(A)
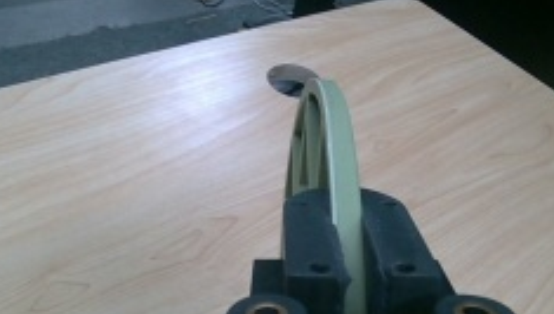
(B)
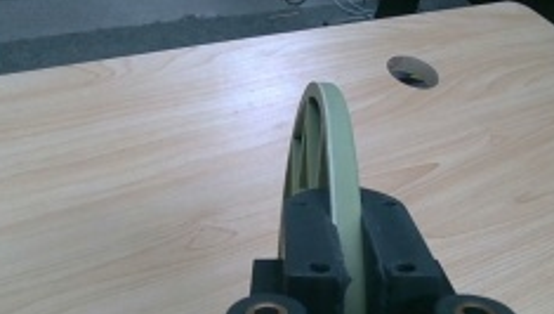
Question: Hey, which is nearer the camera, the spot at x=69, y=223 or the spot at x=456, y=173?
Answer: the spot at x=69, y=223

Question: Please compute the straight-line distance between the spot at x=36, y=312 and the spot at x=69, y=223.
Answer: about 0.058 m

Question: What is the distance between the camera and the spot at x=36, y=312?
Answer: about 0.250 m

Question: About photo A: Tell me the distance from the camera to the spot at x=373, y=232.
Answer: about 0.091 m

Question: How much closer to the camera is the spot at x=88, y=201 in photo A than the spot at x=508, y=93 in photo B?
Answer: 0.157 m

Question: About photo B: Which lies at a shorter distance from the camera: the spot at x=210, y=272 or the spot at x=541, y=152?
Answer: the spot at x=210, y=272

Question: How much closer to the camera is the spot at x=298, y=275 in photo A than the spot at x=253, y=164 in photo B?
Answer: 0.274 m

